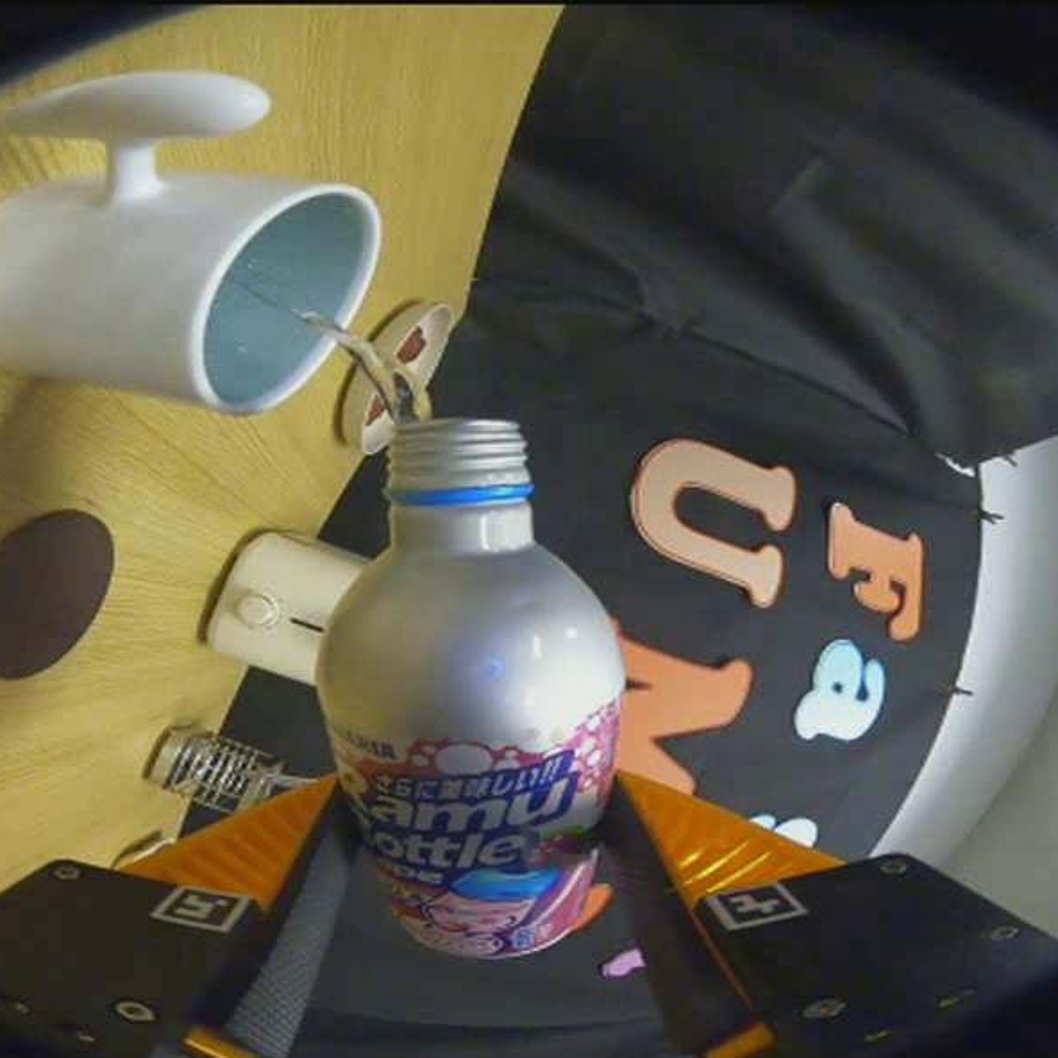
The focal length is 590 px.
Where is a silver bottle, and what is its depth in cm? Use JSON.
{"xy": [469, 671], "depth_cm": 9.9}
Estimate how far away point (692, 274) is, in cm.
78.7
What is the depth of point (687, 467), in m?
0.806
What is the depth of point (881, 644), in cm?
80.3
